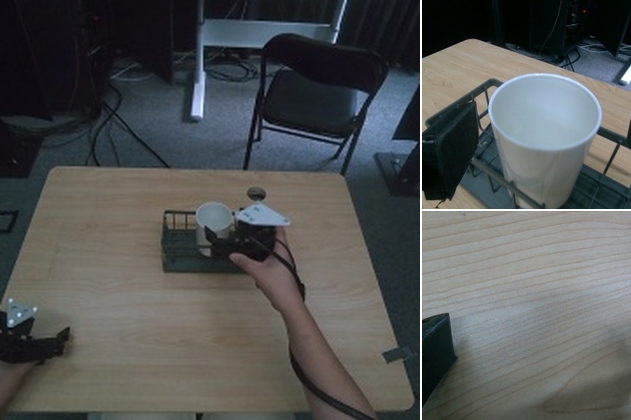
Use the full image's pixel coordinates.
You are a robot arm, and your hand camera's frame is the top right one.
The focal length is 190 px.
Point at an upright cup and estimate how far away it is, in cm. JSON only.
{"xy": [545, 131], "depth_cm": 17.4}
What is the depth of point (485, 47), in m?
0.523
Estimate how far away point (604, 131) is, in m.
0.172
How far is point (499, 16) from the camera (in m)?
1.354
